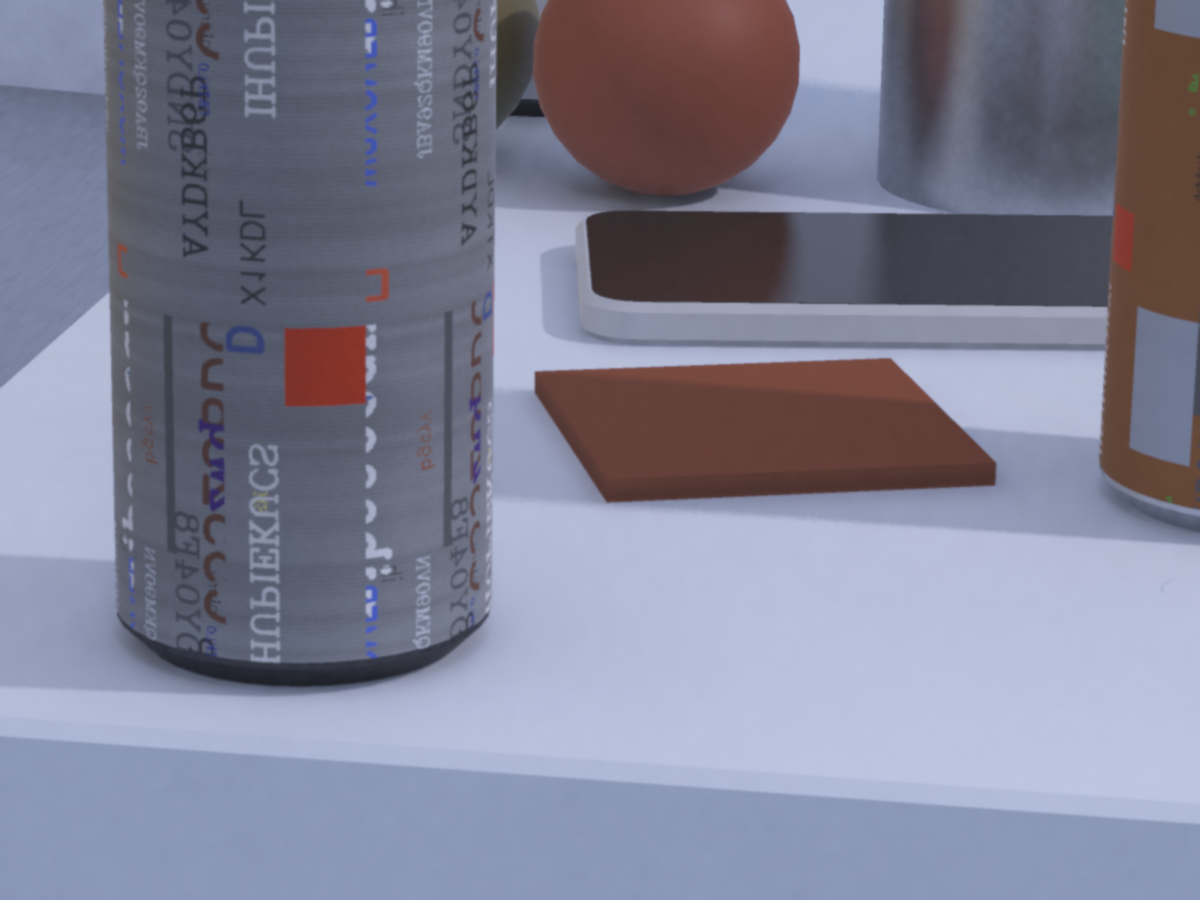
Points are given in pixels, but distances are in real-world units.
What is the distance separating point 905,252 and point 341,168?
0.252 meters

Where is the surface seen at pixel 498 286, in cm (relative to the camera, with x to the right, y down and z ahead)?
(-2.0, -3.2, 73.1)

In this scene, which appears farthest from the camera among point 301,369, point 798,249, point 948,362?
point 798,249

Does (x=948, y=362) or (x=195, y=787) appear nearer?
(x=195, y=787)

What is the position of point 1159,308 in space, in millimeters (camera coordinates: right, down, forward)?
(86, -22, 582)

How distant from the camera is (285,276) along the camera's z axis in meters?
0.497

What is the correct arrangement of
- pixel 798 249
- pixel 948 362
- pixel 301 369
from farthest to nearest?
pixel 798 249 → pixel 948 362 → pixel 301 369

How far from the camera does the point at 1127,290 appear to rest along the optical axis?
1.932 feet

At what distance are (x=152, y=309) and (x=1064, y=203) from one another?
32.4cm

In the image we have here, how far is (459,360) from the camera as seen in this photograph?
513mm

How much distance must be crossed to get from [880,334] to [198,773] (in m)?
0.225

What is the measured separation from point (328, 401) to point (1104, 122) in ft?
1.048

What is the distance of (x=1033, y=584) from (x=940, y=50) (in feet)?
0.816

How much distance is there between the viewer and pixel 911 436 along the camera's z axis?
0.624m

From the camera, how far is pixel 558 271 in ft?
2.438

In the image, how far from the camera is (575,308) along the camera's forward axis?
2.348ft

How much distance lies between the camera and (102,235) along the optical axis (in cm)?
360.0

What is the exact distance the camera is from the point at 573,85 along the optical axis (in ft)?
2.570

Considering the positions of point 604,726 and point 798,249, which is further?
point 798,249

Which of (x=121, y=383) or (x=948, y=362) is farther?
(x=948, y=362)

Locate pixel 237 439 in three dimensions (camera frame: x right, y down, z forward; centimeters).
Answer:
(-4.8, -0.1, 50.4)

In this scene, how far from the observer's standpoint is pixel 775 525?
0.590 meters

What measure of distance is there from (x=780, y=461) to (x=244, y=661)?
4.97 inches
